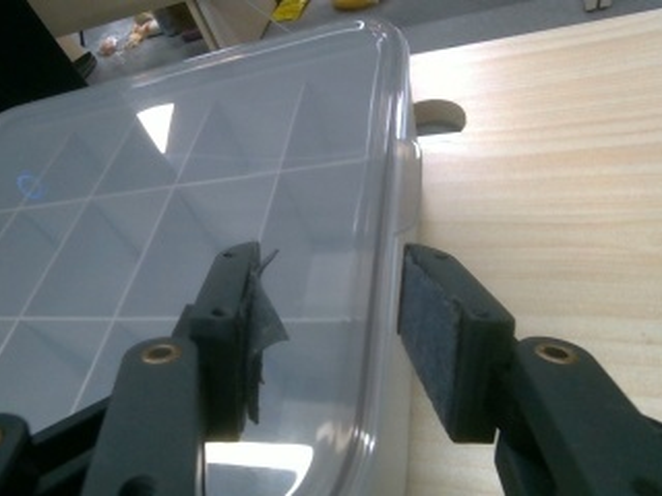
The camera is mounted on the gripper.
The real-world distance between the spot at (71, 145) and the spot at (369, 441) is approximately 27.5 cm.
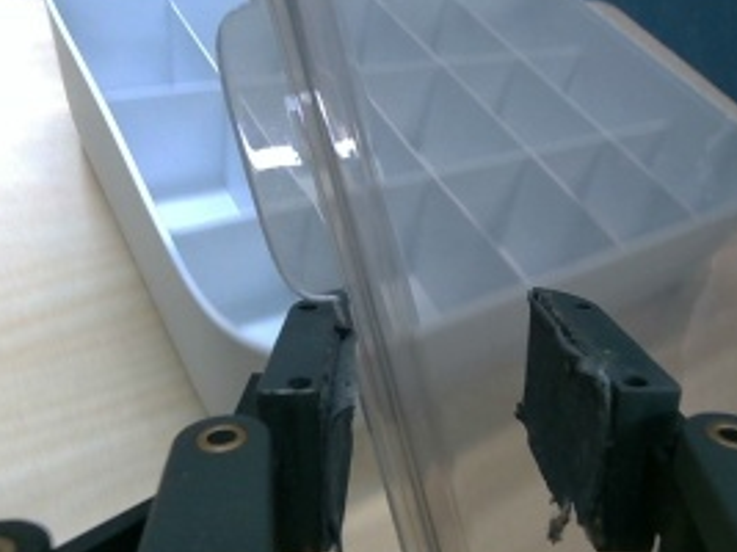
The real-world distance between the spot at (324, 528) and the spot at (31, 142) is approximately 29.0 cm.
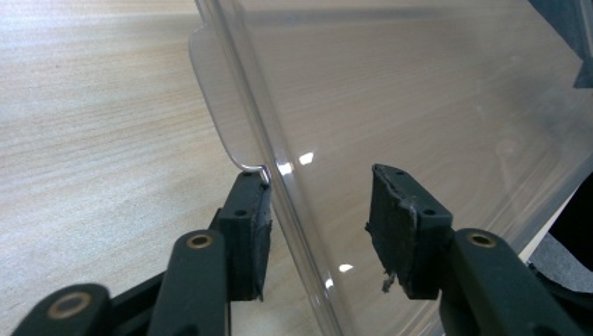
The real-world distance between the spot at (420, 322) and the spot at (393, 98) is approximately 13.6 cm.
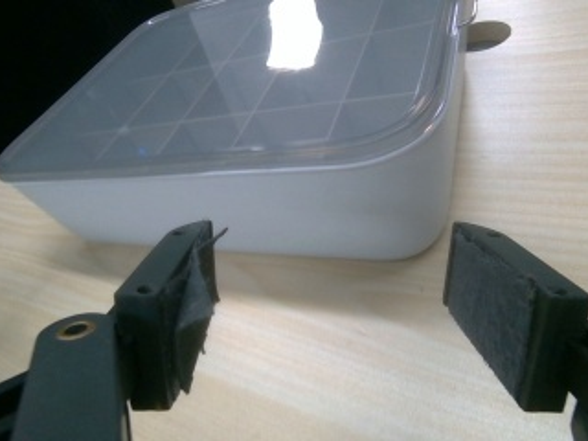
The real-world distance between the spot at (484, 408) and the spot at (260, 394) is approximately 10.4 cm.
